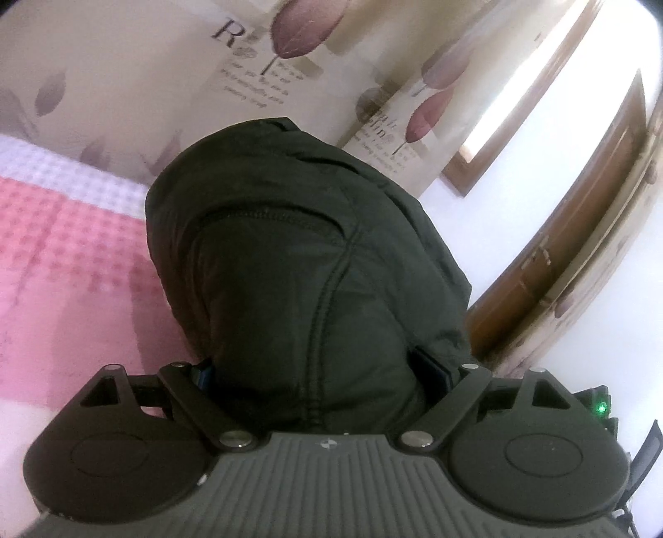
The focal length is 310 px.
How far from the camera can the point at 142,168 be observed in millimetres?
439

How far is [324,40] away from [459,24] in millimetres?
263

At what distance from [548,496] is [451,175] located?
2.555 ft

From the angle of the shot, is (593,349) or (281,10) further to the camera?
(593,349)

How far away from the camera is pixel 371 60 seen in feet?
1.435

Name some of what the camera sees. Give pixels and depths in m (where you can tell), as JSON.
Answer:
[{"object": "dark jacket", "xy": [307, 257]}, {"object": "wooden door", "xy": [580, 232], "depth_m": 1.083}]

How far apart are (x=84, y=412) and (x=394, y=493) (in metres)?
0.077

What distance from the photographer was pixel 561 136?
2.352 feet

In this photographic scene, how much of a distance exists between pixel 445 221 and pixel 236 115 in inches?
23.21

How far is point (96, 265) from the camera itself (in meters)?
0.293

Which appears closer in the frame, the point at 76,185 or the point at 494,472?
the point at 494,472

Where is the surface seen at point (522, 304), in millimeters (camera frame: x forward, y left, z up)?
(1292, -908, -128)

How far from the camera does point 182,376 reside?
0.288ft

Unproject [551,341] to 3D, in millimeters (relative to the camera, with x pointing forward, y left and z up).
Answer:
(1359, -1180, -343)

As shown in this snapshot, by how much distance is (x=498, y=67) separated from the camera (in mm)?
492

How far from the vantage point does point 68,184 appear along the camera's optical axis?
33.7cm

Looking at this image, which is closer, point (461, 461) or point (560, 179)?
point (461, 461)

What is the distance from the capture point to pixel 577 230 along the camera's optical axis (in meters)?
1.061
